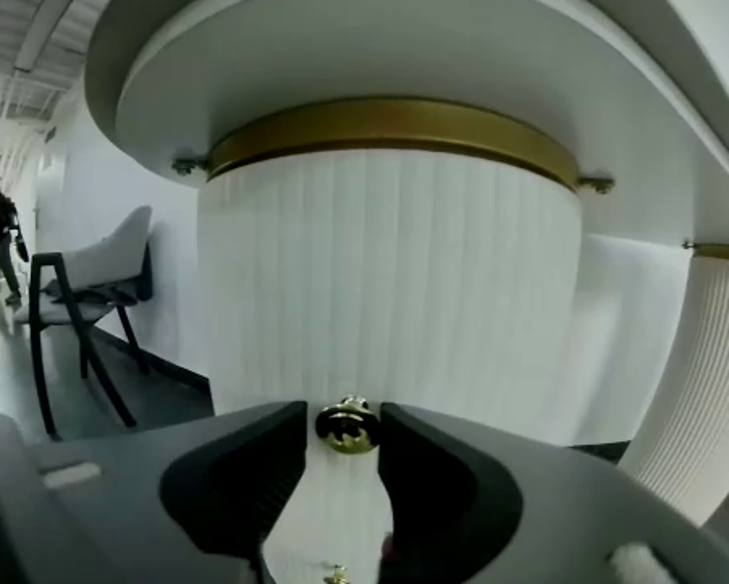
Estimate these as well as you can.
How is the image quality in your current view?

The picture is a little soft and strongly curved by a wide-angle lens, with dim, cool-toned lighting.

Taking 7 centimeters as the threshold, is the white ribbed round cabinet near (388,296) beyond it from the camera? Reply YES or NO.

YES

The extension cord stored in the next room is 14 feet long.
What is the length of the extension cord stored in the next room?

The extension cord is 14 feet long.

Find the depth of the small gold drawer knob near (348,426).

The camera is 9.9 centimeters from the small gold drawer knob near (348,426).

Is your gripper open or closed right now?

Partly open, around a knob

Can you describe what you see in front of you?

Two dark gripper fingers are on either side of a shiny gold knob on a white, ribbed, rounded piece of furniture with a gold band under its top, with a chair and a partly visible person off to the left.

